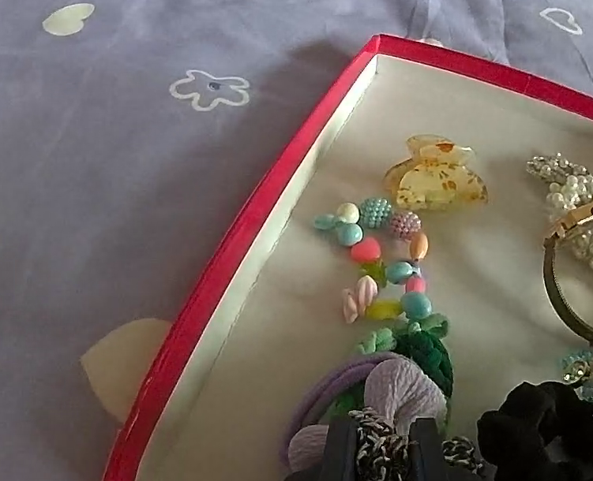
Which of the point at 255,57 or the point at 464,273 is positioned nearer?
the point at 464,273

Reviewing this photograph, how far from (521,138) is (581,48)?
5.56 inches

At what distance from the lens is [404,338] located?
156 millimetres

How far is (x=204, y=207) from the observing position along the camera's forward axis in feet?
0.647

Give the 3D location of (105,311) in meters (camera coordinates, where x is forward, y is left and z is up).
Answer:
(0.162, 0.068, -0.023)

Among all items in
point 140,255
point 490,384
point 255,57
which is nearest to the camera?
point 490,384

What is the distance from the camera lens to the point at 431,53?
27.8 centimetres

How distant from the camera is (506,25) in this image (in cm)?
32.2

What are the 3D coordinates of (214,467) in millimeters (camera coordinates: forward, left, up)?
(134, 27, -67)

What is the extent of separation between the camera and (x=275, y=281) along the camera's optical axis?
182 mm

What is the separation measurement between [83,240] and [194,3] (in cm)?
20.5

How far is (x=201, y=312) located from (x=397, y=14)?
0.889ft

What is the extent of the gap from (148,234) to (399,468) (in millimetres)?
129

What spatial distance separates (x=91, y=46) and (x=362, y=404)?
0.865 ft

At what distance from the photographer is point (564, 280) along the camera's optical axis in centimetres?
18.7

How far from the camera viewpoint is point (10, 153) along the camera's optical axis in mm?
211

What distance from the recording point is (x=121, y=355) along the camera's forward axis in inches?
5.98

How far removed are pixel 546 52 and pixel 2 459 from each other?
0.390 metres

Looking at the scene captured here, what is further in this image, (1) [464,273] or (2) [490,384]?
(1) [464,273]

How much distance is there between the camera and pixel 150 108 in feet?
0.769

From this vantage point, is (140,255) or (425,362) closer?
(425,362)

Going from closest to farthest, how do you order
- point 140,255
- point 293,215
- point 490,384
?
point 490,384 → point 140,255 → point 293,215

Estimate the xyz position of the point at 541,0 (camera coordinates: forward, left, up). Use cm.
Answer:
(34.1, -19.4, 21.3)
